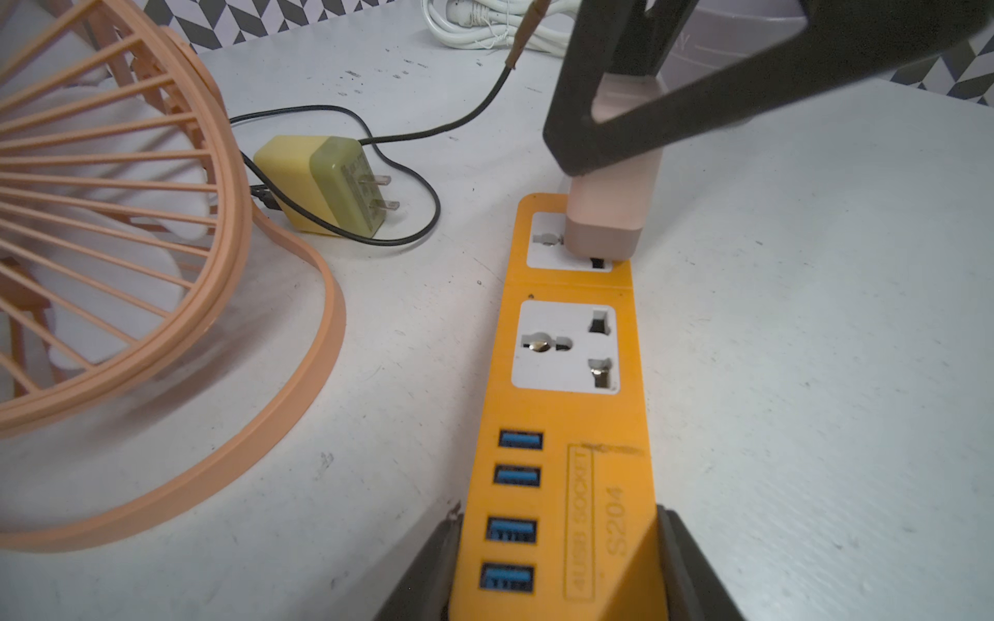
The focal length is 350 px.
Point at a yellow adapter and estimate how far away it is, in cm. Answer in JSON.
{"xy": [319, 169], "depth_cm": 17.3}
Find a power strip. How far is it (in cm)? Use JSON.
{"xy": [560, 535], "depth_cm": 8.8}
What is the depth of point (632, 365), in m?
0.114
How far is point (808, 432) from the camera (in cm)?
13.3
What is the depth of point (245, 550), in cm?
11.5
